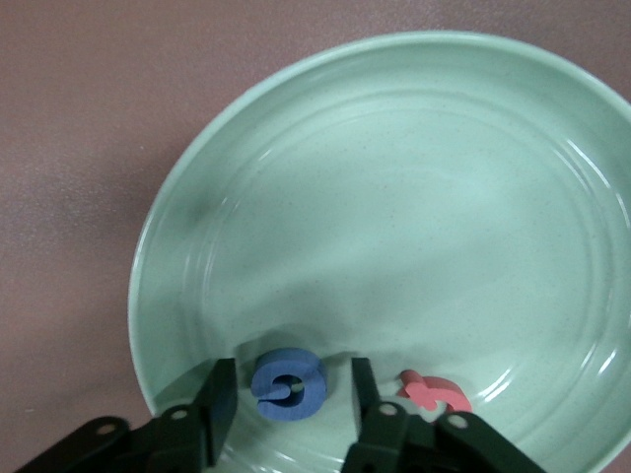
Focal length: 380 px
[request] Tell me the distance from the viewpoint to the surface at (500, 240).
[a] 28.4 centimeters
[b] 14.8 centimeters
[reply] b
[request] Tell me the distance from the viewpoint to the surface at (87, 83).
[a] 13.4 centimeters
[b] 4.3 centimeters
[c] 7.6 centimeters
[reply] a
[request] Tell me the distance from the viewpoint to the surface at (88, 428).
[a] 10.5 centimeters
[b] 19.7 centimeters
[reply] a
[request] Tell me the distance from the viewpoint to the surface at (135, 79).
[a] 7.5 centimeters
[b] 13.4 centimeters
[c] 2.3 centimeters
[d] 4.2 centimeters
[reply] b
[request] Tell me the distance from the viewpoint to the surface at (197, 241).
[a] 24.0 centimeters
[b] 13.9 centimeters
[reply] b
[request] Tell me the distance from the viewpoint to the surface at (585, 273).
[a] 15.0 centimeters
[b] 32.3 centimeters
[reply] a
